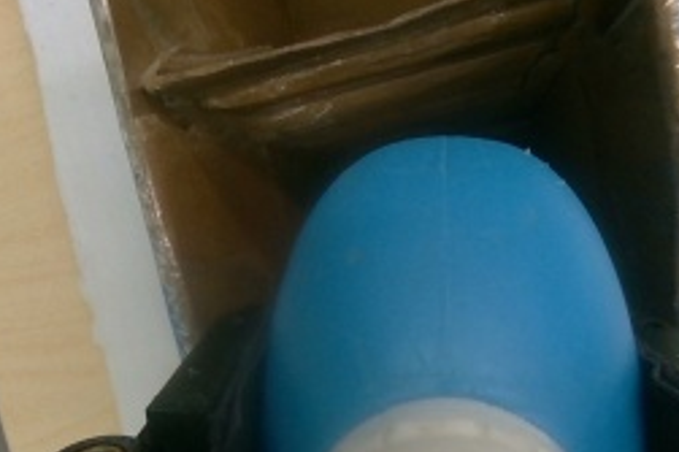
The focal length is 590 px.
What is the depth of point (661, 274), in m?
0.093
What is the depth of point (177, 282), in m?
0.120
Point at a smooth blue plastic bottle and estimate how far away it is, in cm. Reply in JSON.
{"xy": [450, 299], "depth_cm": 7.6}
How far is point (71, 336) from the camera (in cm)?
32.3
